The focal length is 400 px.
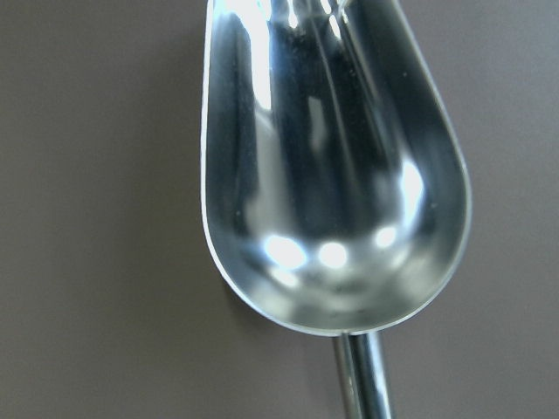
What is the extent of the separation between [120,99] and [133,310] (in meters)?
0.101

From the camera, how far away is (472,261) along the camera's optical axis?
0.630ft

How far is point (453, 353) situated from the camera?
0.197 metres

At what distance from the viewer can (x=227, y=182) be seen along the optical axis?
170 mm

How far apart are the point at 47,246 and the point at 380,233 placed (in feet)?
0.516

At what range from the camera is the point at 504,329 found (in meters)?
0.195

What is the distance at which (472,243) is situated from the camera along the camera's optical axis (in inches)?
7.52

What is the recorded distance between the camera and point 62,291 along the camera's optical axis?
0.198m

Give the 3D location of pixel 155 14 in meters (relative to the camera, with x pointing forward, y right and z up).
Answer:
(0.182, -0.057, 0.088)

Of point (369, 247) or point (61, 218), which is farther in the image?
point (61, 218)

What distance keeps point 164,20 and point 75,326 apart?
15.3 centimetres

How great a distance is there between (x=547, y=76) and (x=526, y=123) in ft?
0.074

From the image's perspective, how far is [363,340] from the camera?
19.0 centimetres

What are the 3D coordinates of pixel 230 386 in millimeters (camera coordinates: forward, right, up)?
(201, -25, -89)

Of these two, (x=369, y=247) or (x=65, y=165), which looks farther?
(x=65, y=165)

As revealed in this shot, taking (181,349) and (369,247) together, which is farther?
(181,349)

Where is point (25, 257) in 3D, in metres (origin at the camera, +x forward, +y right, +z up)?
(0.196, -0.124, -0.024)

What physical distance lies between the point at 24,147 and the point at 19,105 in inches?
0.78

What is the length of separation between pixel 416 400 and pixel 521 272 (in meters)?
0.080

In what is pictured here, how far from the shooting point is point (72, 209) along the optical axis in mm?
193

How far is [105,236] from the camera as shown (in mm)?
194
